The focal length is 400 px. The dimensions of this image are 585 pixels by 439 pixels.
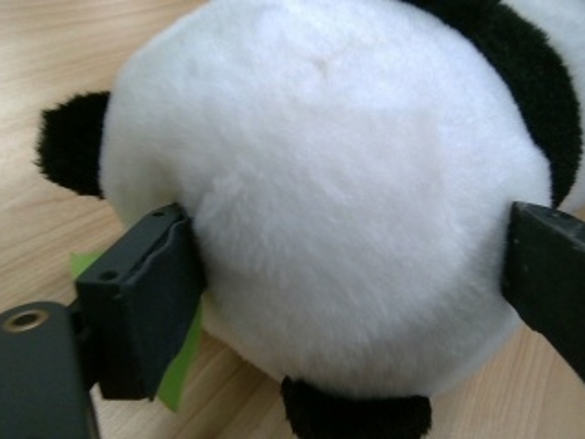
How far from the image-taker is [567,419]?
16.1 centimetres

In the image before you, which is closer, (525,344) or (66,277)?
(66,277)

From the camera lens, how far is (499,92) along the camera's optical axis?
0.099 metres

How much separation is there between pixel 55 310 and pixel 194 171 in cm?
3.8

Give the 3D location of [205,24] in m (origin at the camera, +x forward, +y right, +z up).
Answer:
(0.103, -0.022, 0.050)

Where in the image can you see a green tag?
(176, 361)

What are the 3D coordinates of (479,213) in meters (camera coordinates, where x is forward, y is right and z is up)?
(0.086, 0.042, 0.001)

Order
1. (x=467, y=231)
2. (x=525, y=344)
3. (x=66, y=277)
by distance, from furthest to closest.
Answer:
(x=525, y=344) → (x=66, y=277) → (x=467, y=231)

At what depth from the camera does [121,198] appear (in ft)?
0.351

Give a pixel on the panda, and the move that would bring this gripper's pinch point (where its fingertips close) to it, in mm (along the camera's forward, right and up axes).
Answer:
[337,202], offset (-23, -6, 6)

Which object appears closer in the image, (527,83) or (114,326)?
(114,326)

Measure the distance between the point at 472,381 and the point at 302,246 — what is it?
12.1 centimetres

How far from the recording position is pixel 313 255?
8.8 cm

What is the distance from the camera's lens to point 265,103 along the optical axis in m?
0.092

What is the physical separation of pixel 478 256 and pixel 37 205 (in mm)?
165

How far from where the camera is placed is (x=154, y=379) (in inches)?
2.95

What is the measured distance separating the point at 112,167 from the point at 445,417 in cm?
14.5

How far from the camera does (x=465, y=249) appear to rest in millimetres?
88

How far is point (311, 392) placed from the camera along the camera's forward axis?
0.088m
